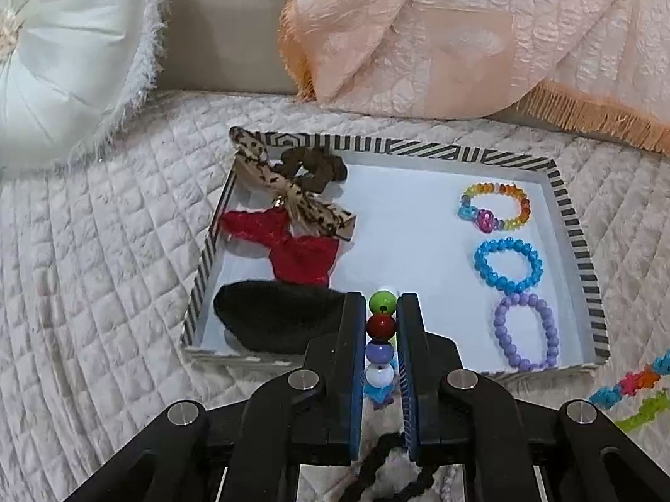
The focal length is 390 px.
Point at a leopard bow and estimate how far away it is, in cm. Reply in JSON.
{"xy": [307, 209], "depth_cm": 33.5}
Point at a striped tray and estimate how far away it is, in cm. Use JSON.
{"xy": [412, 243], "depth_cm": 35.0}
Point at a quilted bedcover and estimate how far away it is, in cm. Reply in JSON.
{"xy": [48, 289], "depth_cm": 27.6}
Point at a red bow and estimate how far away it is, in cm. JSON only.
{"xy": [304, 260], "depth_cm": 30.2}
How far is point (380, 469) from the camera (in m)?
0.229
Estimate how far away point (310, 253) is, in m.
0.313
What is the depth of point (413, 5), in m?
0.394
